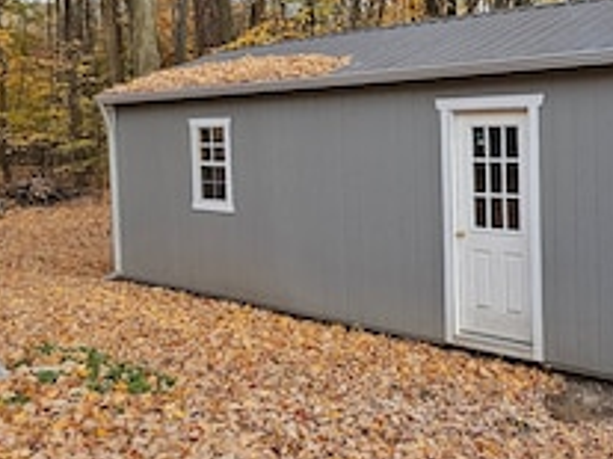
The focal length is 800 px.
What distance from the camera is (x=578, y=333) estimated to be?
217 inches

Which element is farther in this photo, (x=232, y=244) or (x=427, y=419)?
(x=232, y=244)

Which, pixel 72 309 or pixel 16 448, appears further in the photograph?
pixel 72 309

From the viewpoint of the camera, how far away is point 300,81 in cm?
744

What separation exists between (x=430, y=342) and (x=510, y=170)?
5.42ft

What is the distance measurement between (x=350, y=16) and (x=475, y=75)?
1424cm

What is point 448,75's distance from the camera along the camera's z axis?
6015 mm

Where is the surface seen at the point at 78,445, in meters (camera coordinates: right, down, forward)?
(-0.97, 0.98, 4.25)

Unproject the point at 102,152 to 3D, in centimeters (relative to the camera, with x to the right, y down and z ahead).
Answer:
(-426, -181, 1983)

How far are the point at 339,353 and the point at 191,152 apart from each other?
353 cm

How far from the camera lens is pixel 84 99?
67.6 ft

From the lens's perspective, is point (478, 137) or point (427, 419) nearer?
point (427, 419)

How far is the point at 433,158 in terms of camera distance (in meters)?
6.39

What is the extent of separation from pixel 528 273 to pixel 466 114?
4.37 feet

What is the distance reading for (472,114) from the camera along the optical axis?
19.9ft

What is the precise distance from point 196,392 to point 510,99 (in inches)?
112

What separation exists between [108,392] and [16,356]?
80 centimetres

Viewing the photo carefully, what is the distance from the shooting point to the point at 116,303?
8343 millimetres

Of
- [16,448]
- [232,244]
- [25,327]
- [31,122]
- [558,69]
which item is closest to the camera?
[16,448]

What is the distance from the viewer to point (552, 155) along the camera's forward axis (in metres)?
5.49

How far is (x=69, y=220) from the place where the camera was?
15.6 metres

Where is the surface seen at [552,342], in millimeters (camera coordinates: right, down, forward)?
(1810, 840, 5719)

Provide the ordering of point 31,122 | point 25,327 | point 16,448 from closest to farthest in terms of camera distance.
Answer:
1. point 16,448
2. point 25,327
3. point 31,122
